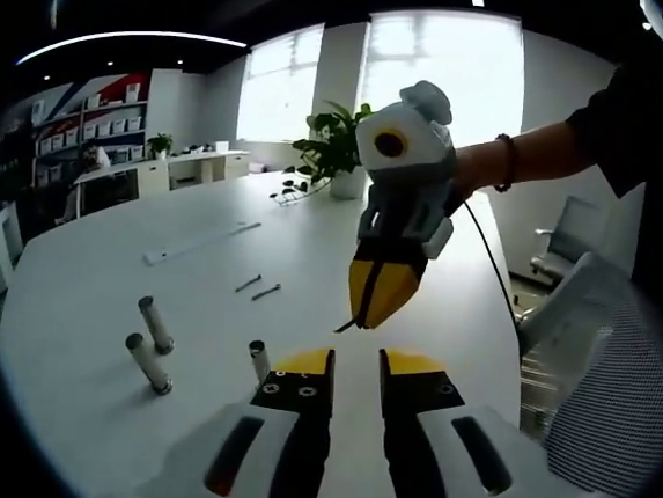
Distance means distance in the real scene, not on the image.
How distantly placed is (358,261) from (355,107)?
2.764 m

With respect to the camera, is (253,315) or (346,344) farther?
(253,315)

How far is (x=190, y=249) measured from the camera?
43.1cm

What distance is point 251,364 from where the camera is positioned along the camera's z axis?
0.737 ft

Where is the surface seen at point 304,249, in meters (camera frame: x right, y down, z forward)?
(-0.052, 0.001, 0.479)

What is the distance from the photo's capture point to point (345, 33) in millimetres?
2121

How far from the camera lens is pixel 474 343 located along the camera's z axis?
0.262 metres

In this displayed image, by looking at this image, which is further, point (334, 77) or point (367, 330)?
point (334, 77)

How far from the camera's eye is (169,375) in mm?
186

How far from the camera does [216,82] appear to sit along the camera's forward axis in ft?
12.518

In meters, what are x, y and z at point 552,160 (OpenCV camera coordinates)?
(0.261, -0.105, 0.188)

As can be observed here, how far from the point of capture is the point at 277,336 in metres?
0.267

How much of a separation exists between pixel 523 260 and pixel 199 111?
6.249 metres

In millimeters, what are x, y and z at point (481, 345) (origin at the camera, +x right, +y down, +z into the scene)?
(191, 128, 256)

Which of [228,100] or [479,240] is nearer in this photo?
[479,240]

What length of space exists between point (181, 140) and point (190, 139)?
0.235 m

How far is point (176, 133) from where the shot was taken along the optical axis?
3.991 meters

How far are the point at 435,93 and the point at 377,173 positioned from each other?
86mm

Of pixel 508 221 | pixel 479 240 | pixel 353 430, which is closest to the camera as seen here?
pixel 353 430

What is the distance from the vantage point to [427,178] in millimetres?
182

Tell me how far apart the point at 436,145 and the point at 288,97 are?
11.933 ft

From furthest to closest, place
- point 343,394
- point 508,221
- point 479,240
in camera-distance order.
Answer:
point 508,221 → point 479,240 → point 343,394

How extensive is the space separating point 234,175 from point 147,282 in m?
3.156
